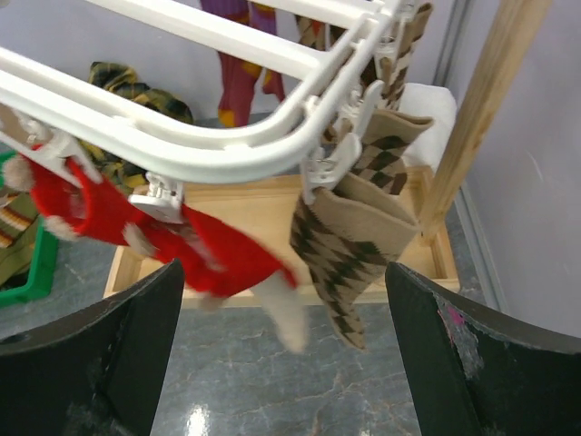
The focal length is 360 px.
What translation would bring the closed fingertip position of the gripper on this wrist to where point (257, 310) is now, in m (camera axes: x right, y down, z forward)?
(-0.051, 0.132, 0.445)

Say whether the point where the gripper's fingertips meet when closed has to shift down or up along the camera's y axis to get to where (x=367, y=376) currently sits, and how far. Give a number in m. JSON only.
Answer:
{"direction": "down", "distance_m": 0.212}

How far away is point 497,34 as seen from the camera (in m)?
0.316

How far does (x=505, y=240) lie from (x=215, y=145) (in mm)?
582

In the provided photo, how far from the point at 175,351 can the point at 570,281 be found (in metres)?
0.565

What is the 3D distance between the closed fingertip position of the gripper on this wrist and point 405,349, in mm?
56

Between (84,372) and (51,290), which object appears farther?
(51,290)

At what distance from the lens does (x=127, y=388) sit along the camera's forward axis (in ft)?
0.315

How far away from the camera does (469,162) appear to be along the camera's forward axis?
0.422 m

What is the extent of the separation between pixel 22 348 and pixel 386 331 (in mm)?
549

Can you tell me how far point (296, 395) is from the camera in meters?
0.519

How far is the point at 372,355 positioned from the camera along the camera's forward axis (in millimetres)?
535

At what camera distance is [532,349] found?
2.35 inches

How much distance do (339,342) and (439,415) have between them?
0.477 m

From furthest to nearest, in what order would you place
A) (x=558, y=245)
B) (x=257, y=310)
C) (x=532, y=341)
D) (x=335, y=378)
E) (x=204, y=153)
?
(x=257, y=310) → (x=335, y=378) → (x=558, y=245) → (x=204, y=153) → (x=532, y=341)

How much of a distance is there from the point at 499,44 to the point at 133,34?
0.679 meters

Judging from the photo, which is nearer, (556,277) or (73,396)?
(73,396)

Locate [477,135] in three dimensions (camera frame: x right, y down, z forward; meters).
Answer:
(0.207, -0.091, 0.385)

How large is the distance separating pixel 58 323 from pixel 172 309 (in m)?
0.050

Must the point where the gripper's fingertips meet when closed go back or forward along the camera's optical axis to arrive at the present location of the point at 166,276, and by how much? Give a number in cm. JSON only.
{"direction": "back", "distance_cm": 2.2}

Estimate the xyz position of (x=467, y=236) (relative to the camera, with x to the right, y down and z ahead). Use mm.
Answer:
(318, 32, 630)

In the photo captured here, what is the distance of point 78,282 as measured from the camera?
2.170 feet

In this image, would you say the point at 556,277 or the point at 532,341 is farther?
the point at 556,277

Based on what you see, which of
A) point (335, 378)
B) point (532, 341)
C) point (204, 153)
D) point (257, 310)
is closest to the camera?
point (532, 341)

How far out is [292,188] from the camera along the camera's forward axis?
0.692m

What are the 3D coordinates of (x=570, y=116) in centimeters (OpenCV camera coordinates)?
(33.1, -12.0, 41.2)

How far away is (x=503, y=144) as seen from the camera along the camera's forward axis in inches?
22.10
